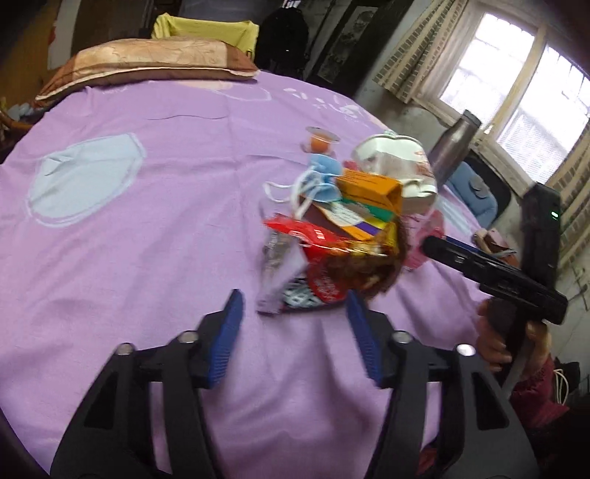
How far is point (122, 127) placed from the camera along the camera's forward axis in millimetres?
219

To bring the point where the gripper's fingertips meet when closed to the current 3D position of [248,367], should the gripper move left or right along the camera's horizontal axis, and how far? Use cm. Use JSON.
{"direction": "left", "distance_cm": 2.8}

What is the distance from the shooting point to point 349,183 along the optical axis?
0.185 m

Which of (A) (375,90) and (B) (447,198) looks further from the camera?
(A) (375,90)

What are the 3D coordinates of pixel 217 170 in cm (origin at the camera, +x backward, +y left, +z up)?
(-22.3, 8.3, 6.9)

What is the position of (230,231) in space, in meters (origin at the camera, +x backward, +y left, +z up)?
(-0.180, 0.053, 0.004)

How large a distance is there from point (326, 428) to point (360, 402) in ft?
0.104

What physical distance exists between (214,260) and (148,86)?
1.544 ft

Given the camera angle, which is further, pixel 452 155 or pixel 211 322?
pixel 452 155

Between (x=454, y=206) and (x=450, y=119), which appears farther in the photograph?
(x=450, y=119)

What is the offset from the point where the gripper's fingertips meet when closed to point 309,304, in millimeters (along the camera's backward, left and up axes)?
(-14, -9, -10)

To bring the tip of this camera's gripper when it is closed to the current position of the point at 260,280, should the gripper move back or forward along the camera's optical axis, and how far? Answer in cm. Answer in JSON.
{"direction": "forward", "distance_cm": 3.1}

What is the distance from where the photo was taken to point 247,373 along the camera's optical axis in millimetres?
114

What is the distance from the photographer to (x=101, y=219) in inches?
5.33

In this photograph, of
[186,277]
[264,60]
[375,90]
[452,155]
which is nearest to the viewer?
[186,277]

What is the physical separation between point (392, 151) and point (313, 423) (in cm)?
24.8

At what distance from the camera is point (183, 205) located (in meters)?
0.178

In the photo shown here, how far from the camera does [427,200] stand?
194 mm

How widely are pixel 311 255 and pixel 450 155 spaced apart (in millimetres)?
446

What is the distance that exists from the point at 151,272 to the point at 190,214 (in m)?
0.062

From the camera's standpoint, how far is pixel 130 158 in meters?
0.188

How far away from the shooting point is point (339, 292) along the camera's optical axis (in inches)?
5.59

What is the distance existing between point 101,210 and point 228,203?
0.120 meters

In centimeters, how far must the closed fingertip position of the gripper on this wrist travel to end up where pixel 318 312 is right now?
4.1

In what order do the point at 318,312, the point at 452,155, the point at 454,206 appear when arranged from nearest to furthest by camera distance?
the point at 318,312
the point at 452,155
the point at 454,206

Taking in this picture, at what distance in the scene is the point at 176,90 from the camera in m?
0.352

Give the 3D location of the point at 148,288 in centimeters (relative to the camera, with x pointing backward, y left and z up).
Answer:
(-12.3, 9.6, -3.5)
